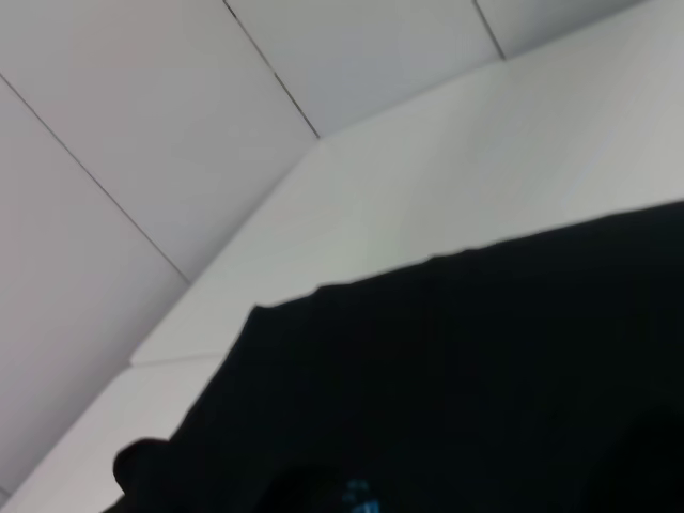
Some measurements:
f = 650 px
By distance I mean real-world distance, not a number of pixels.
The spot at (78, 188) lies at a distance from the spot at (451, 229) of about 24 in.
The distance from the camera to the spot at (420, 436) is 18 in.
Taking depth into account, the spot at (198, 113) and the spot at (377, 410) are 30 in apart.
